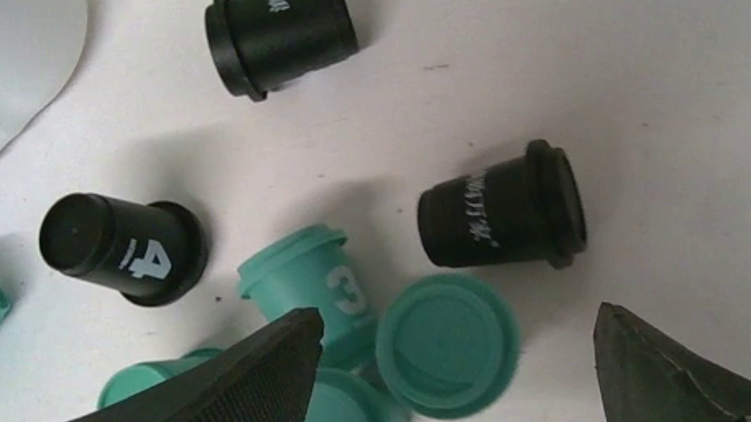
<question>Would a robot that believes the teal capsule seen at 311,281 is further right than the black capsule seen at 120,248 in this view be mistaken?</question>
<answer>no</answer>
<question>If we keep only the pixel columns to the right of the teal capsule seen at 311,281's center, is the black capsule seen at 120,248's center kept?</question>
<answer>no</answer>
